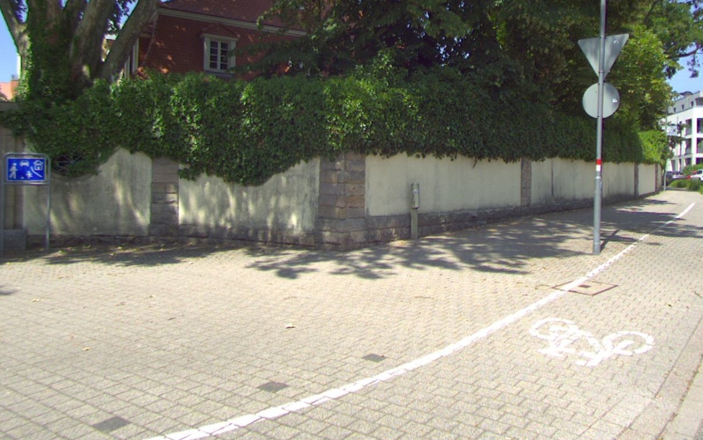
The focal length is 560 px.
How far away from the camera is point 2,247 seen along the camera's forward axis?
11313mm

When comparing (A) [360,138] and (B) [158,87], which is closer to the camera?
(A) [360,138]

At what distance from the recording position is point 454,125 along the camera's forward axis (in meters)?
11.8

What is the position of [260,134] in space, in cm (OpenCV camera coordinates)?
(-178, -162, 1103)

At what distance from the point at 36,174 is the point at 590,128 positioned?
15216 millimetres

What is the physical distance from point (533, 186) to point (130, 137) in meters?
10.1

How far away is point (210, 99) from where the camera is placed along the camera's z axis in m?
11.2

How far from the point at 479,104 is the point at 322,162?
4.24 metres

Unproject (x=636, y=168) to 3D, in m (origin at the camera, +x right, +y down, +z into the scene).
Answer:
(11.86, -2.08, 23.19)

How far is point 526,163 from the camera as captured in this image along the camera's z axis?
14.6 metres

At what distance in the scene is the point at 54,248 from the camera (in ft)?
38.1

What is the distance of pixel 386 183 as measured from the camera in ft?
35.8

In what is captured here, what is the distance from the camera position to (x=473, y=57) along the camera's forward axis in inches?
542

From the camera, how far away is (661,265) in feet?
28.0

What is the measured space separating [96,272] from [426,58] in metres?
10.2

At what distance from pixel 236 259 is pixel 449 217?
501 centimetres

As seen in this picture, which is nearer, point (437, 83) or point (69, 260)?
point (69, 260)

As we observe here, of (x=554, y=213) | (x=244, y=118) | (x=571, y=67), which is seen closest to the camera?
(x=244, y=118)

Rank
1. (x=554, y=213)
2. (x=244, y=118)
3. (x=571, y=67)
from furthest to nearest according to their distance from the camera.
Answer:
(x=571, y=67) > (x=554, y=213) > (x=244, y=118)

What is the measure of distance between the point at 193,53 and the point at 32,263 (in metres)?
15.8

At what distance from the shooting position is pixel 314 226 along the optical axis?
10590 millimetres

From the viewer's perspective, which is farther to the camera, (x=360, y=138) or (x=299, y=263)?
(x=360, y=138)

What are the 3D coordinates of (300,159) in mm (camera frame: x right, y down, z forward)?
(-964, -1116, 10693)
